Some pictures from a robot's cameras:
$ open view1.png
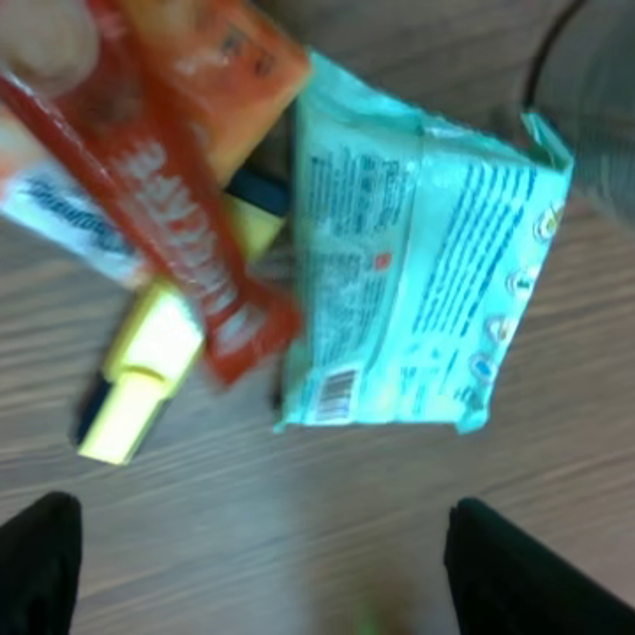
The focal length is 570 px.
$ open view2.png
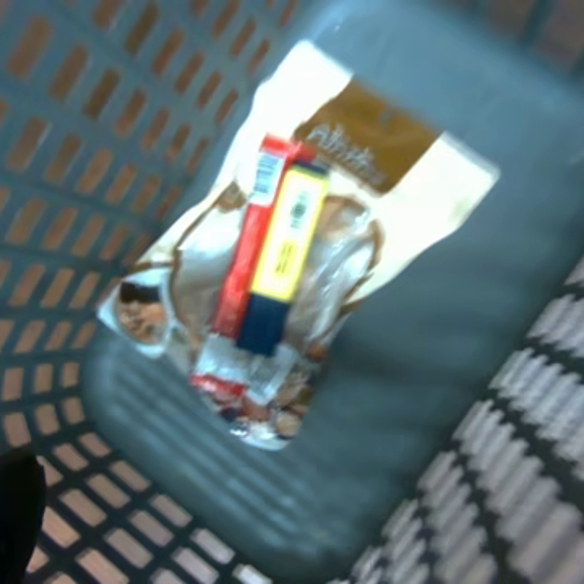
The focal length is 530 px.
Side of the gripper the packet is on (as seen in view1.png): right
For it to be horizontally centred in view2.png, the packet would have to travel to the left.
